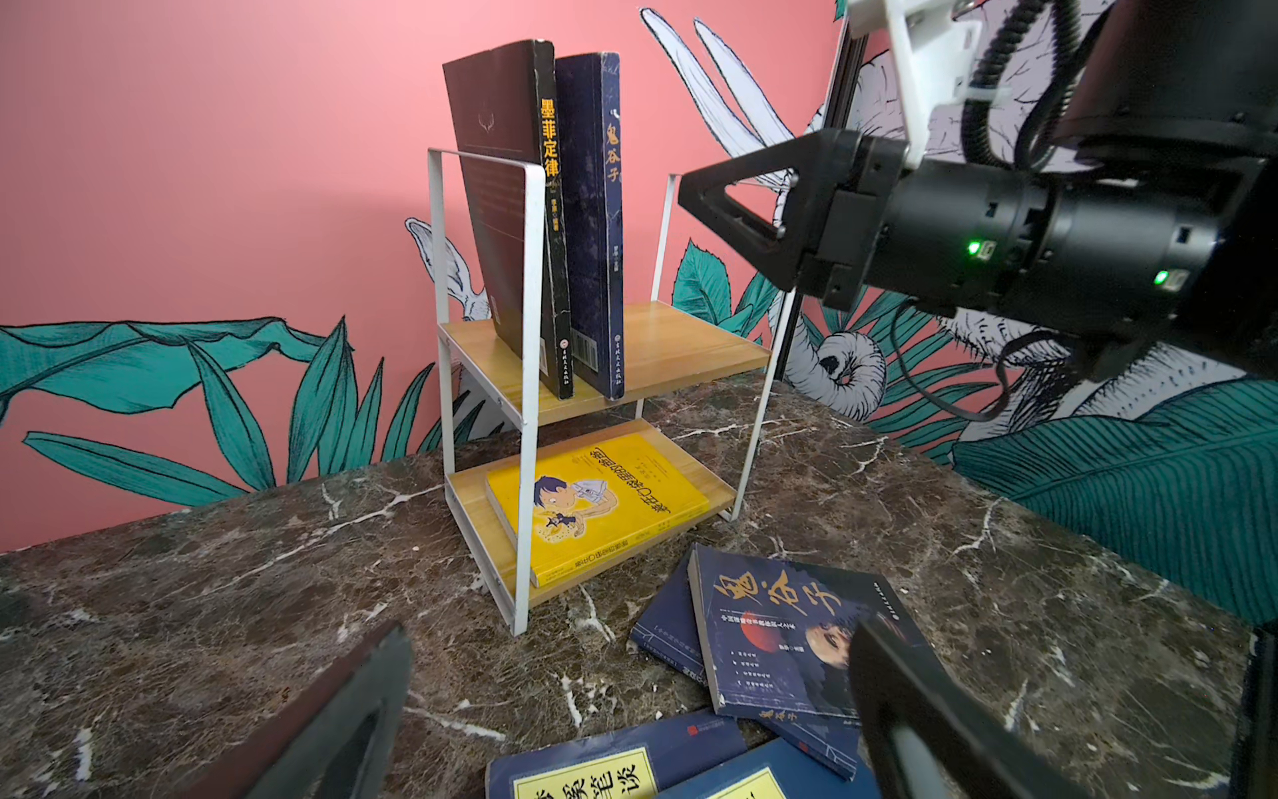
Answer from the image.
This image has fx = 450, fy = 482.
Which one is more distant from the lens: the yellow book at <614, 495> or the purple-blue paperback at <663, 630>? Answer: the yellow book
Edge to edge, how wide is the dark book at <588, 76>? Answer: 0.038 m
